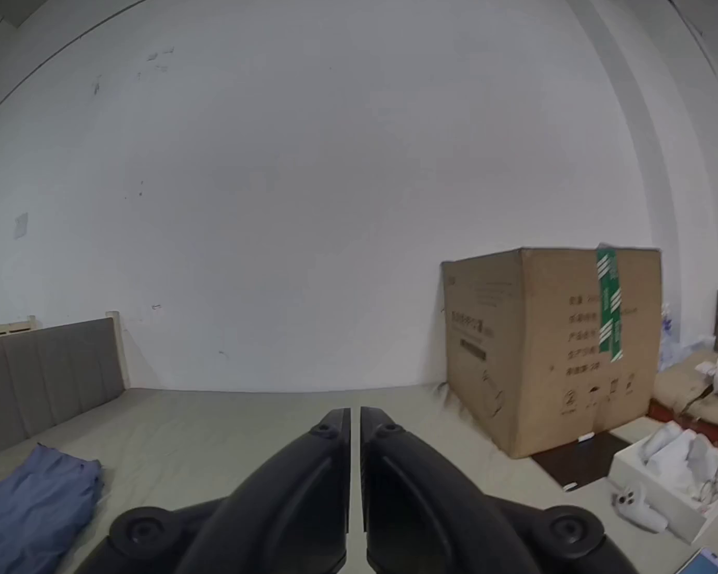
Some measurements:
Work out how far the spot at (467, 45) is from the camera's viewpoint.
111.3cm
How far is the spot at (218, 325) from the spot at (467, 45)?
181.4cm
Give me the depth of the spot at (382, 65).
111.9cm
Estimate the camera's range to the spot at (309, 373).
114.7cm
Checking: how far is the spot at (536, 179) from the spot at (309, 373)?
131.4cm
